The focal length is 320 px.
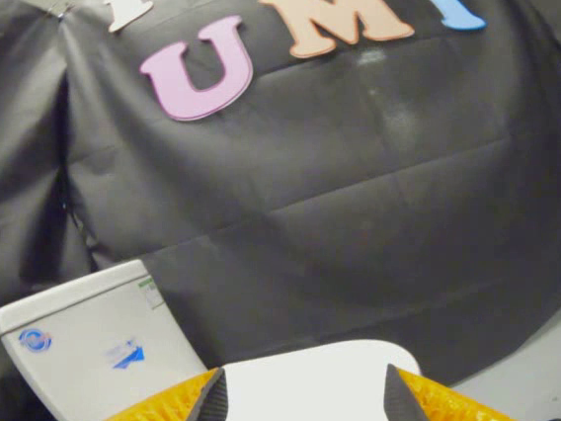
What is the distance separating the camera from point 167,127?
0.781 m

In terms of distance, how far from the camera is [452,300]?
651 millimetres

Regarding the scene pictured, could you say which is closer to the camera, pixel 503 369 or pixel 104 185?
pixel 503 369

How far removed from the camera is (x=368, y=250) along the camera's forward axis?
0.680 metres

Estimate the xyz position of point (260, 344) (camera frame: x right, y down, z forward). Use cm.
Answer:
(-5.6, 37.6, 73.6)

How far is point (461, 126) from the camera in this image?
25.33 inches

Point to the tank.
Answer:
[87, 346]

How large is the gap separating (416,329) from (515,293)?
287 millimetres

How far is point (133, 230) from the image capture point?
79.5cm

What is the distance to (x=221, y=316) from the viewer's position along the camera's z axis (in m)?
0.753

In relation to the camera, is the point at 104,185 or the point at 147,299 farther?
the point at 104,185

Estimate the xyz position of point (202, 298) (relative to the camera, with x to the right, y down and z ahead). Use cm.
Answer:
(-19.7, 24.6, 76.2)

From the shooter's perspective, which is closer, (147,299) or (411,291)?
(147,299)

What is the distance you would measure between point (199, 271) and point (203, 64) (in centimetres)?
60.0

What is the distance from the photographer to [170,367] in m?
0.538

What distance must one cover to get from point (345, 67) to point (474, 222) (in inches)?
19.99

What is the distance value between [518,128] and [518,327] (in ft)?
1.960

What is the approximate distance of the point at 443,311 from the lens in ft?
2.149
